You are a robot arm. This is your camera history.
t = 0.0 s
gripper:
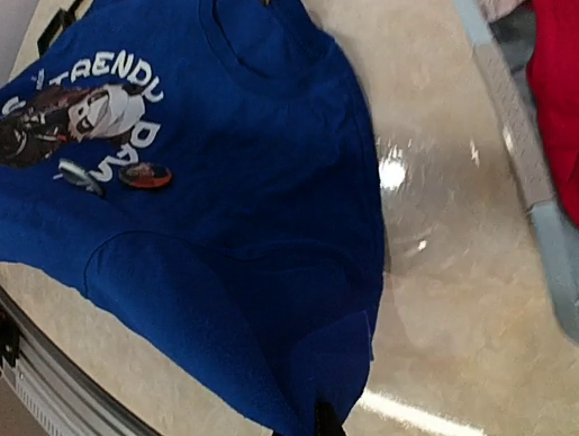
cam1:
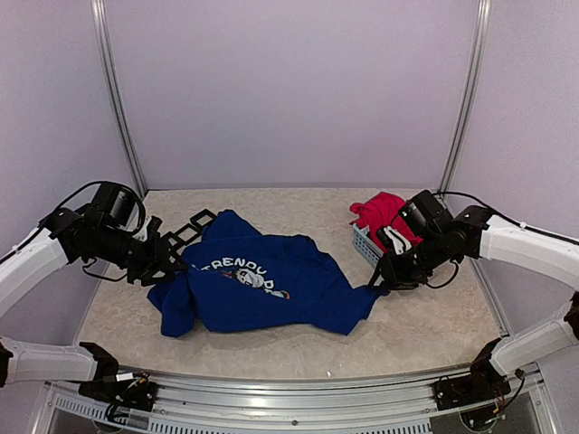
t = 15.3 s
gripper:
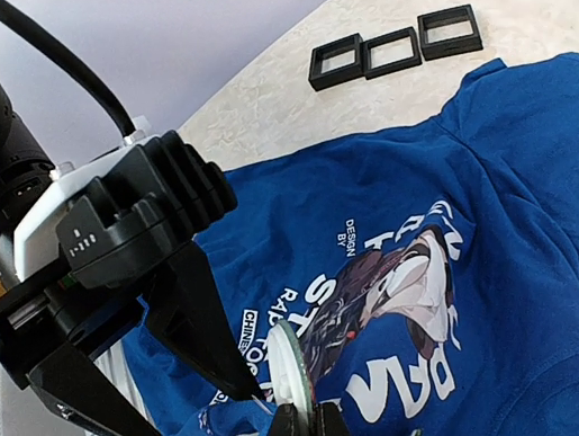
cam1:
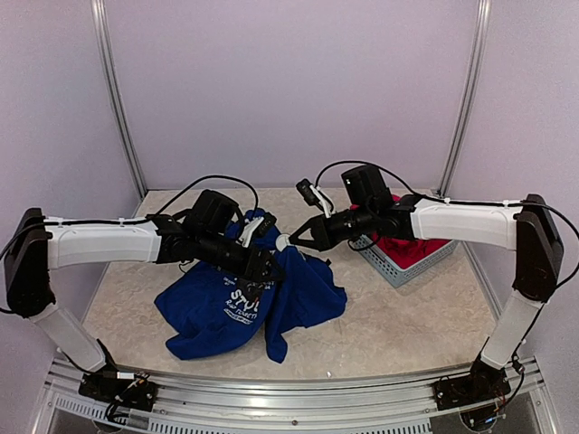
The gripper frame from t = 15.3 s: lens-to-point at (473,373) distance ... 22.1 cm.
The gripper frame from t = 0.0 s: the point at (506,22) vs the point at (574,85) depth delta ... 4.0 cm.
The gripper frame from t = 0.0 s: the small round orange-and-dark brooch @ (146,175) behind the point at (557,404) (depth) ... 9.8 cm.
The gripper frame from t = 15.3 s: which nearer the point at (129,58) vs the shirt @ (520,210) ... The shirt @ (520,210).
